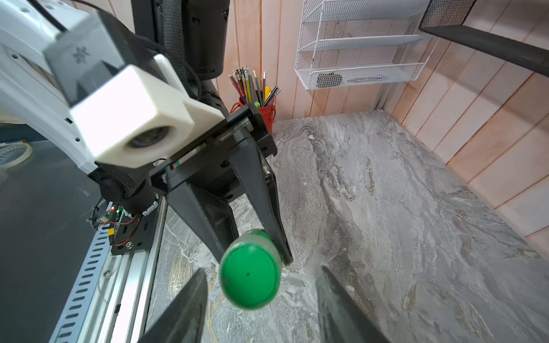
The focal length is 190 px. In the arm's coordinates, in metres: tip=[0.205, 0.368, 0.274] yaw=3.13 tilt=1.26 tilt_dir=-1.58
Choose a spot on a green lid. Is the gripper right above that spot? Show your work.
Green lid: pixel (249, 277)
Where the gripper would land: (264, 278)
Gap right in the image ≈ -0.008 m
Gap up in the image ≈ 0.000 m
Image right, in the arm's axes = (cos(yaw), sin(yaw)) = (cos(3.13), sin(3.13)) = (-1.000, 0.012)
Image up, in the arm's axes = (-sin(yaw), cos(yaw)) = (-0.012, -1.000)
Move = gap right × image right + gap up × image up = -0.008 × (-1.000, 0.012) + 0.000 × (-0.012, -1.000) = (0.008, 0.000) m
Target = tip + move = (0.205, 0.368) + (0.008, 0.000) = (0.213, 0.368) m
Distance to move = √(0.008² + 0.000²) = 0.008 m
Lined up (within 0.02 m)? 0.008 < 0.02, so yes
